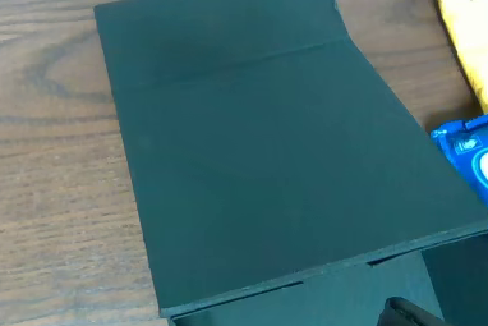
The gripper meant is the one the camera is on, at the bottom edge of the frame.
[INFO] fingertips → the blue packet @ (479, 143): 301 mm.
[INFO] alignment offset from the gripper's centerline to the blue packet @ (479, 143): 215 mm to the right, 41 mm down.
